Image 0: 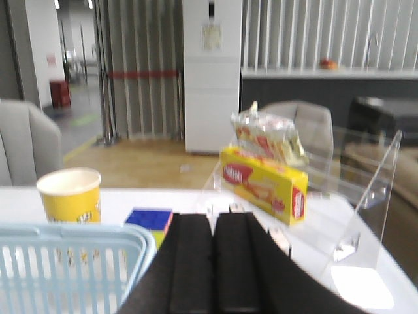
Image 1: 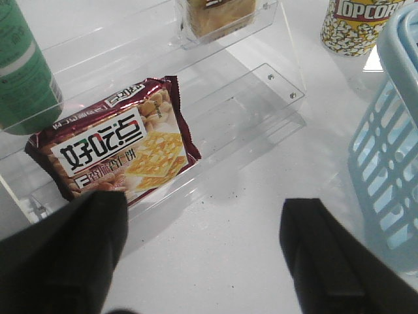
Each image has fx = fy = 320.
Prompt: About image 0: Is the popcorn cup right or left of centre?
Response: left

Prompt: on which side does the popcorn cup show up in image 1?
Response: right

